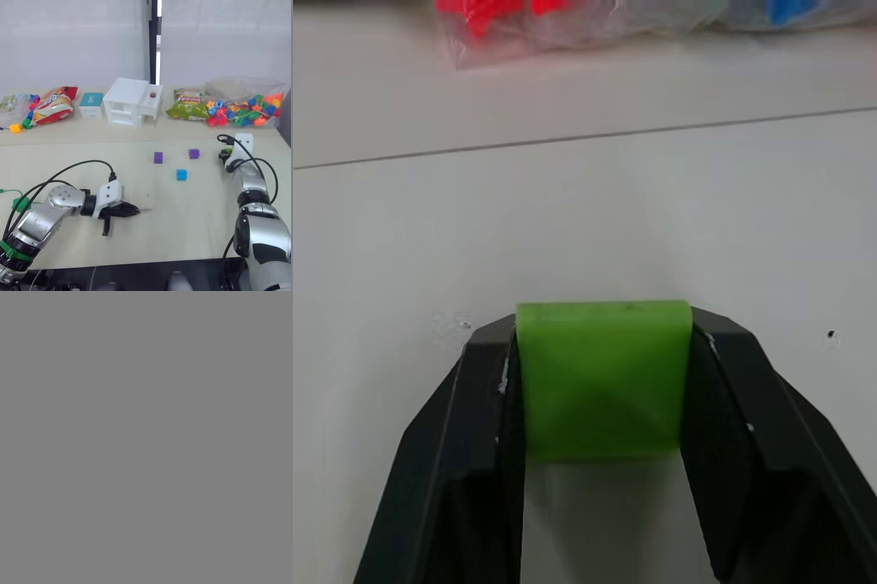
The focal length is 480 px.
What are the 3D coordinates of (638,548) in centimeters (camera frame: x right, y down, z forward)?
(0.9, 4.6, 8.7)

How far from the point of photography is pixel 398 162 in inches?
5.97

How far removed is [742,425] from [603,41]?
0.20m

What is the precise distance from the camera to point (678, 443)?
87 mm

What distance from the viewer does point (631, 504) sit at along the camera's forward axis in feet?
0.30

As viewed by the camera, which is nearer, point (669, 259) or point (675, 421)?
point (675, 421)

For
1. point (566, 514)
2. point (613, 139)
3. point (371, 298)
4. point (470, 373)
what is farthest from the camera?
point (613, 139)

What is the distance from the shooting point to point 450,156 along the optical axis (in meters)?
0.15

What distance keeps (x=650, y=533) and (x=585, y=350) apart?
0.123ft

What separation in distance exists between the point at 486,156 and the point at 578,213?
4.1 centimetres

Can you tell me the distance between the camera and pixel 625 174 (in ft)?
0.51

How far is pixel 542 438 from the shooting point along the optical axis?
85 mm

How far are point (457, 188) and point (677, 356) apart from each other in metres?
0.09

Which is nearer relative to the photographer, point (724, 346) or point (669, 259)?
point (724, 346)

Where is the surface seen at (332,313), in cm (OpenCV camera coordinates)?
(-6.2, 0.5, 11.3)

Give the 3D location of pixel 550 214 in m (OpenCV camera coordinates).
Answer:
(-0.010, -0.023, 0.140)

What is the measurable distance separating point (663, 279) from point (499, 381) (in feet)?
0.23

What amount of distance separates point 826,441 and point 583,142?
0.424 ft

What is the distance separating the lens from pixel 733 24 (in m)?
0.21

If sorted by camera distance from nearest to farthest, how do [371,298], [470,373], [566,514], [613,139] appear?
1. [470,373]
2. [566,514]
3. [371,298]
4. [613,139]

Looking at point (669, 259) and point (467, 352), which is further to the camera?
point (669, 259)

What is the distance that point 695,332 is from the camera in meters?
0.08

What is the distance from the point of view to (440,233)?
13.2 cm
